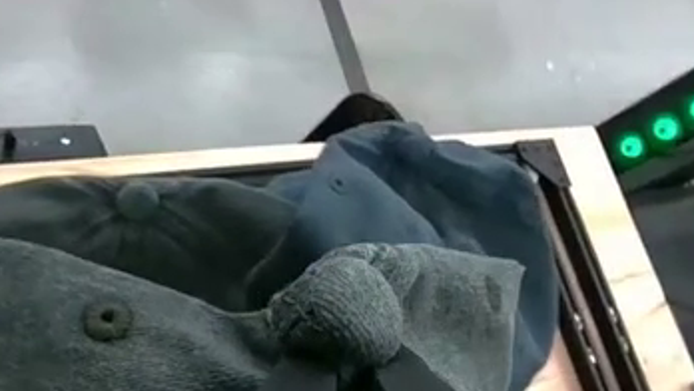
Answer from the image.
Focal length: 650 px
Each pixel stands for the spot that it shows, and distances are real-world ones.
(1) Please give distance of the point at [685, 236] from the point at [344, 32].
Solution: 4.3 feet.
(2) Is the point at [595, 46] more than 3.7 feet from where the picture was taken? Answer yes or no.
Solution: Yes.
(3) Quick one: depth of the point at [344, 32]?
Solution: 6.3 feet.
